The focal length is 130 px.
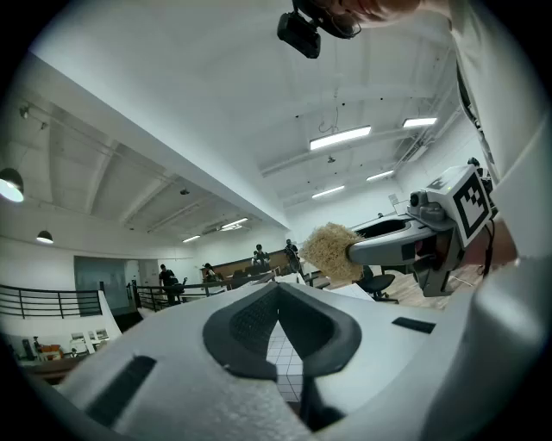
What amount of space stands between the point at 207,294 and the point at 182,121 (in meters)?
2.912

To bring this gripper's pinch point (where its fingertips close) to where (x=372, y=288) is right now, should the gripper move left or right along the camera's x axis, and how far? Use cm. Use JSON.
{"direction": "right", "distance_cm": 138.2}

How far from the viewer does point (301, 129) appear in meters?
2.436

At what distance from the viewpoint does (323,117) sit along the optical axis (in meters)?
2.198

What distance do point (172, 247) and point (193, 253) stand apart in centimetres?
121.4

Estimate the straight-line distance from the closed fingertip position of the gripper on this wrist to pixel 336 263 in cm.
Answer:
7.8

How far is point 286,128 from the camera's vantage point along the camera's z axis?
2.350m

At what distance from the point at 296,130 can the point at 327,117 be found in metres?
0.714

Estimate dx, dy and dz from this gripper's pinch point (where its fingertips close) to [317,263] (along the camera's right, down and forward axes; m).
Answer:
(0.045, 0.005, 0.053)

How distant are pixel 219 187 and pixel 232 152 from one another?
79.3 cm

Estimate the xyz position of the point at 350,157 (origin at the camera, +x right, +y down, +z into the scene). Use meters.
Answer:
(2.293, -1.961, 3.563)

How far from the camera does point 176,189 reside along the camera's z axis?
9.836 feet

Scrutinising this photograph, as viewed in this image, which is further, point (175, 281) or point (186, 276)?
point (186, 276)

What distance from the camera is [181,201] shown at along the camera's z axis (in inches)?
141.30

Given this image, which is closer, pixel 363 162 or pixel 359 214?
pixel 363 162

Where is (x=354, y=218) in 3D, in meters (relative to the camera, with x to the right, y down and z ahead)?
(3.289, -0.050, 5.149)

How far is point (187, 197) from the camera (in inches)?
139.17

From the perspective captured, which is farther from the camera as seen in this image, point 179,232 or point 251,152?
point 179,232

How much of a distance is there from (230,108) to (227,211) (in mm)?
3814

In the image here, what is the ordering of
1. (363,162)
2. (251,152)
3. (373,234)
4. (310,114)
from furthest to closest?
(363,162) → (251,152) → (310,114) → (373,234)

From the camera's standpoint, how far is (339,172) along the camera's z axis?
4336mm

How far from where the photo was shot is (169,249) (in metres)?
5.062

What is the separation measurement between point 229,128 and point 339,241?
8.241 ft

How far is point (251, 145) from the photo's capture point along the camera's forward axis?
2.563 m

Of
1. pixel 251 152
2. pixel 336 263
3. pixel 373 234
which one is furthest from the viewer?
pixel 251 152

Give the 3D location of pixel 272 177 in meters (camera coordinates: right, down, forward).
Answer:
(-0.132, -1.272, 3.785)

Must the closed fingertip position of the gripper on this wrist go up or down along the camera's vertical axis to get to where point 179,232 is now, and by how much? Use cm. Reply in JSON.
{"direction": "down", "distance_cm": 56.0}
